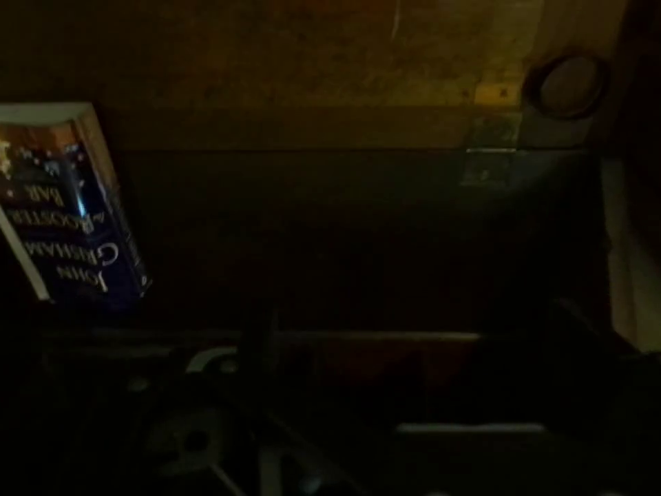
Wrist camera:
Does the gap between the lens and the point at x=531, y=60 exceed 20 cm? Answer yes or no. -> Yes.
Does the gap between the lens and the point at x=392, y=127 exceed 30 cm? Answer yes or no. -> Yes.
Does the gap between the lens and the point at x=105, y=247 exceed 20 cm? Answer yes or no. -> Yes.
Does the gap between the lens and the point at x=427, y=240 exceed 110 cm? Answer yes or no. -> No.
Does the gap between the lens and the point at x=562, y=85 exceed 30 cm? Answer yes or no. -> Yes.
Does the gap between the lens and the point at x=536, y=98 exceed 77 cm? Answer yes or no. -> No.
